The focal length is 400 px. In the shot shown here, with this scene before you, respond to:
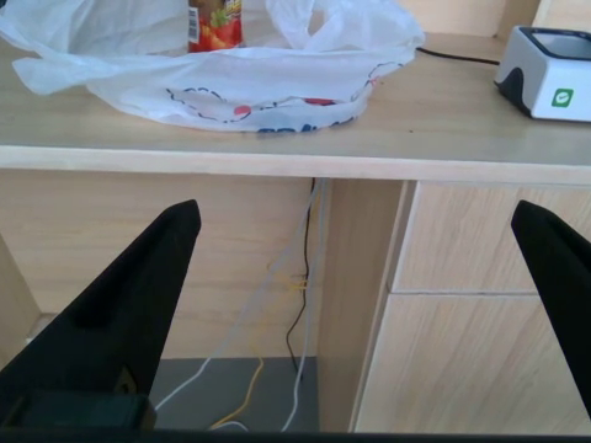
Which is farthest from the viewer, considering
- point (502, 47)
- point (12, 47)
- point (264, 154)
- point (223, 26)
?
point (502, 47)

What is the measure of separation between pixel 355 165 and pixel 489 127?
146 mm

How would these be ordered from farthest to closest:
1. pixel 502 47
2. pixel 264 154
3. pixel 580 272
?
1. pixel 502 47
2. pixel 264 154
3. pixel 580 272

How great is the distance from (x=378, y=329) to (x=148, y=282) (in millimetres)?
388

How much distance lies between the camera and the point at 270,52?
0.322 m

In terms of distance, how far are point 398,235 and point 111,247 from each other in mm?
799

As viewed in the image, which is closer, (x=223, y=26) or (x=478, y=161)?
(x=478, y=161)

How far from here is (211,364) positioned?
1.168 metres

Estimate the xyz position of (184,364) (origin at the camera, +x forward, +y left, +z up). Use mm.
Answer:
(1174, 319, -413)

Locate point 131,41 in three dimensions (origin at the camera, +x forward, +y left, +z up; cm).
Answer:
(40.5, 15.9, 17.4)

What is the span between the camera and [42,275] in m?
1.039

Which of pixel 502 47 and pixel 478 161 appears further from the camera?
pixel 502 47

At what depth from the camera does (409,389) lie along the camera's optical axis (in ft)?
1.708

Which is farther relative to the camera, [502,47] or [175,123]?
[502,47]

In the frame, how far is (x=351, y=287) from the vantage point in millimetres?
581

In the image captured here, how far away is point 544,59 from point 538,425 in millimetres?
559

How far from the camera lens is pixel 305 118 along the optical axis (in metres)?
0.333

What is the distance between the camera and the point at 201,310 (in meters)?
1.091

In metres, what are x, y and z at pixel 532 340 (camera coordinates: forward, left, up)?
(0.475, -0.294, -0.148)

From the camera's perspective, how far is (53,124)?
341 millimetres

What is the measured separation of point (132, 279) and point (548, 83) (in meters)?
0.412

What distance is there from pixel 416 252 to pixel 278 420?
0.857m

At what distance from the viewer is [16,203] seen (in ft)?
2.928
